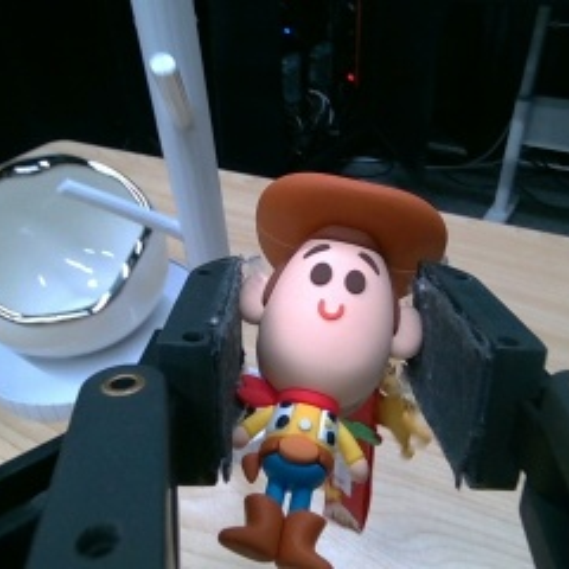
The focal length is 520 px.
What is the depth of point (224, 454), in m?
0.078
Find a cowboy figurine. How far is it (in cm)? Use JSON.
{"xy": [352, 231], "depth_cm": 9.3}
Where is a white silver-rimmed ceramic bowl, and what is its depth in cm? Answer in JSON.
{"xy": [58, 266], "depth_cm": 37.5}
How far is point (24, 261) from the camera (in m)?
0.363
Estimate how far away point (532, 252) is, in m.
0.428
